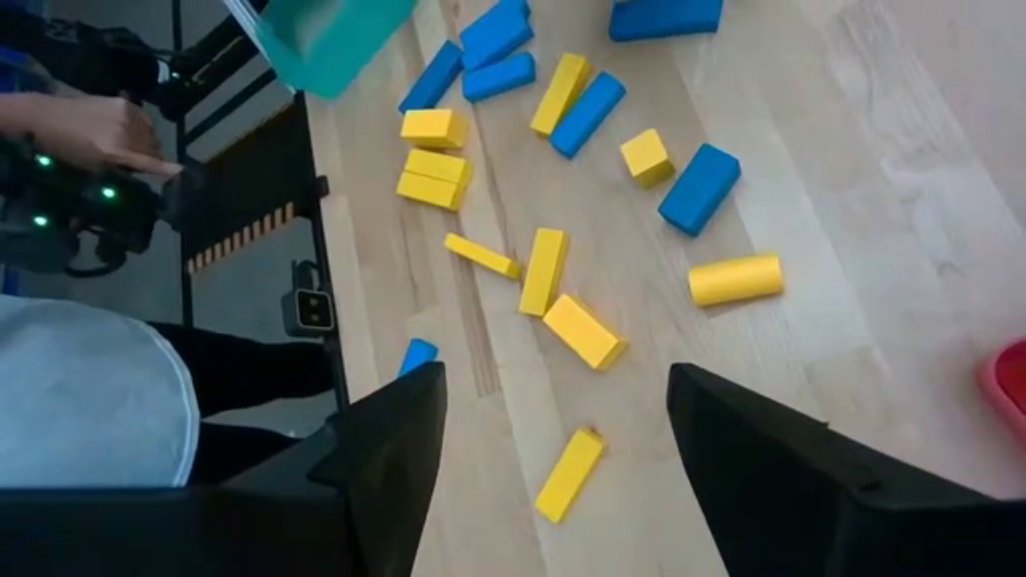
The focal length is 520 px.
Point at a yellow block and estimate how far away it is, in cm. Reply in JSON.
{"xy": [585, 446], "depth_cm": 40.7}
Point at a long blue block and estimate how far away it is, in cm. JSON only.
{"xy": [507, 74], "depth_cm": 49.7}
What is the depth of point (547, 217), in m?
0.471
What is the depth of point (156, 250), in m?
2.431
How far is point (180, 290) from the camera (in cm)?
228.0
